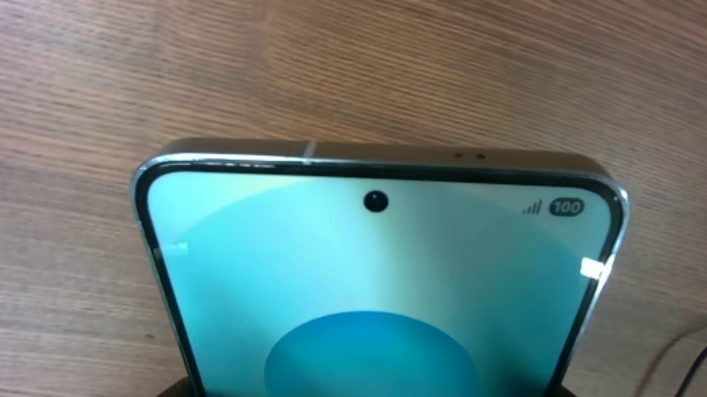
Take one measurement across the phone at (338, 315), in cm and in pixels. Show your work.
Actual size ≈ 7.2 cm
Endpoints: (169, 315), (588, 315)
Size in the image = 588 − 169 = 419 px
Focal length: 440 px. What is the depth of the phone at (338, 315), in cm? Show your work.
Depth = focal length × actual size ÷ size in the image = 440 × 7.2 ÷ 419 = 7.6 cm
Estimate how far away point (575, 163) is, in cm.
6.6
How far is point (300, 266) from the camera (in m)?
0.072
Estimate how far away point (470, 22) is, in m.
0.193
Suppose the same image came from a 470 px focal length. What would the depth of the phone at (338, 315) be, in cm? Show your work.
Depth = focal length × actual size ÷ size in the image = 470 × 7.2 ÷ 419 = 8.1 cm
